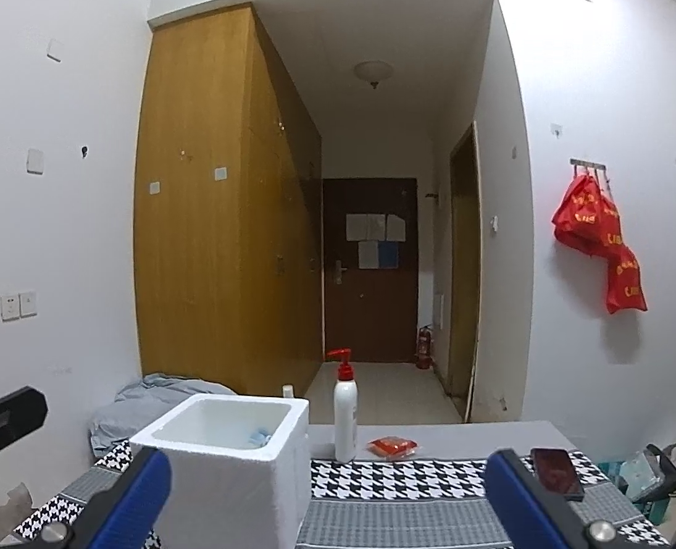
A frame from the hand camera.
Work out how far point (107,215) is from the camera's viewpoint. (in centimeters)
about 149.8 centimeters
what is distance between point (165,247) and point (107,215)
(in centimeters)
about 33.9 centimeters
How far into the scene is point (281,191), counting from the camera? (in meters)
about 2.436 meters
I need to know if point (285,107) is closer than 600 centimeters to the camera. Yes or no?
yes
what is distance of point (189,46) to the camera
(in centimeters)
about 167.6 centimeters
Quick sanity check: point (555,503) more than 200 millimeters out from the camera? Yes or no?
no
